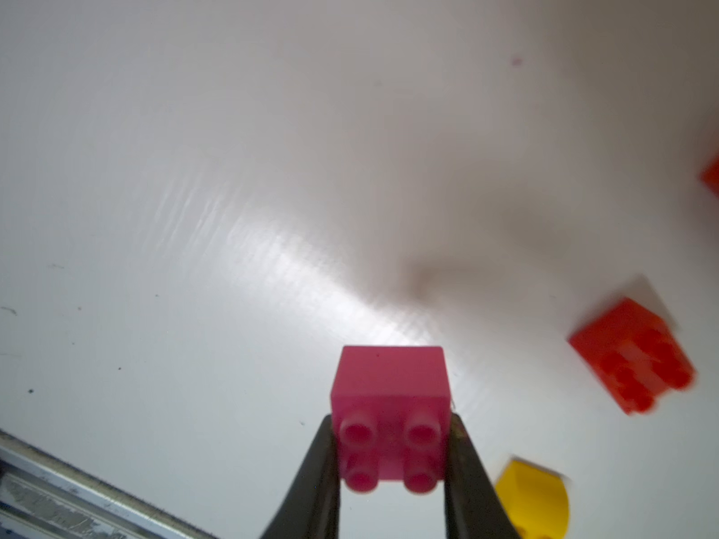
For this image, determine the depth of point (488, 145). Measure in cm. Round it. ~11 centimetres
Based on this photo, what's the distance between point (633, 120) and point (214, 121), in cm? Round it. ~15 centimetres
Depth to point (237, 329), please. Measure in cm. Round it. ~14 centimetres
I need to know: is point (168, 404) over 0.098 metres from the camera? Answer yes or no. Yes
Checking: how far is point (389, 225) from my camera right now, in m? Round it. ~0.12 metres
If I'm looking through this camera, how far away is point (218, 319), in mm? ~139 millimetres
